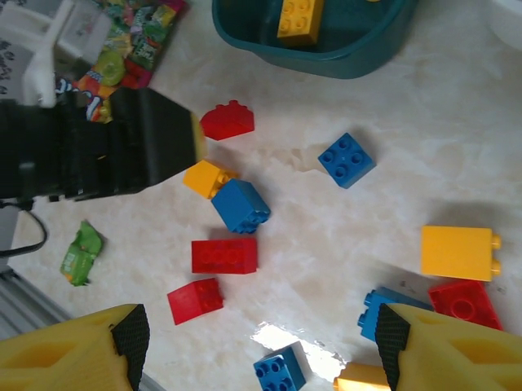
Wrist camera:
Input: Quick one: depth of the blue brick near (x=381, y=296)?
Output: 8.6in from the camera.
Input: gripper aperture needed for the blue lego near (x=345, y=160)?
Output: 1.2in or so.
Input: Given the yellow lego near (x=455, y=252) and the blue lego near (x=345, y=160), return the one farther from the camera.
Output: The blue lego is the more distant one.
